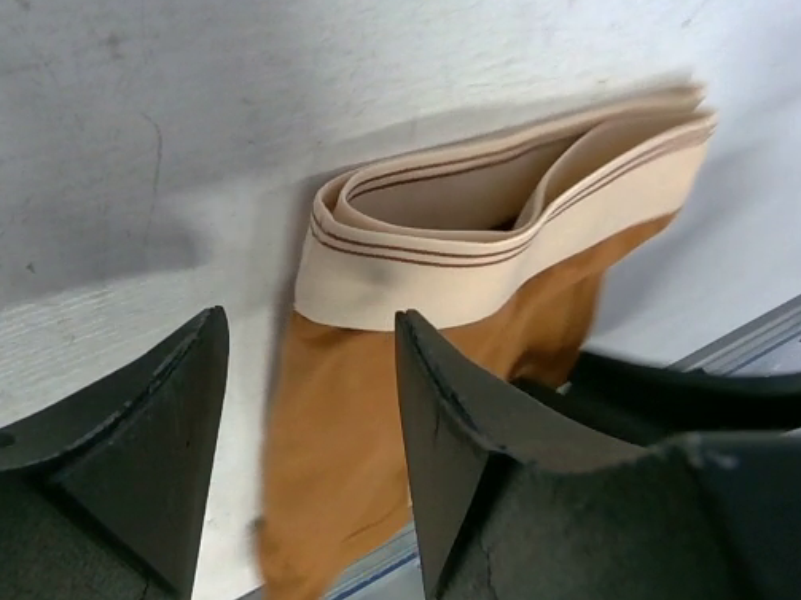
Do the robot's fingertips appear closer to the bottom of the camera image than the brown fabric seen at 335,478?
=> No.
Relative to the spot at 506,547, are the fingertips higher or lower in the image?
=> In the image, the fingertips appear higher than the spot at 506,547.
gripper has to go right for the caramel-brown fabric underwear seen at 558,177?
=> yes
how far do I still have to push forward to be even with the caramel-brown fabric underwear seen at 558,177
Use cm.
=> 6.0cm.
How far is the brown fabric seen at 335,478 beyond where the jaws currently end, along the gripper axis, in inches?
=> Around 0.2in to go.
